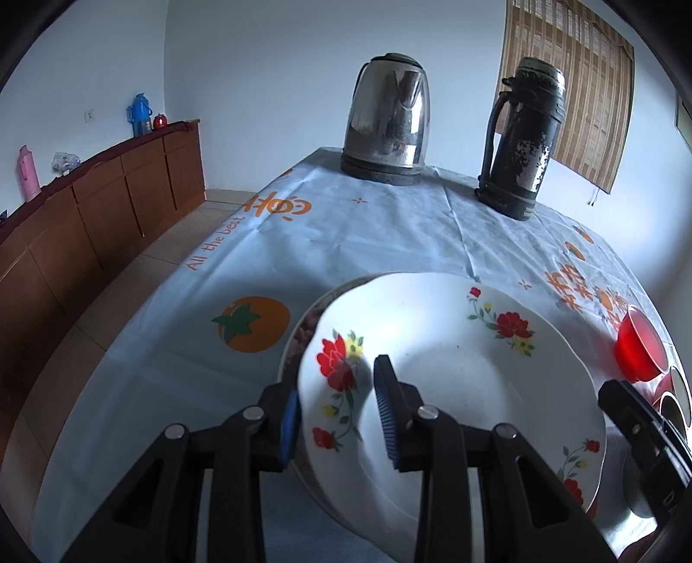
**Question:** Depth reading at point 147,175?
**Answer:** 1343 mm

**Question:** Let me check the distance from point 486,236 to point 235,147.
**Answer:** 2056 mm

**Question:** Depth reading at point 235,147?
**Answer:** 1743 mm

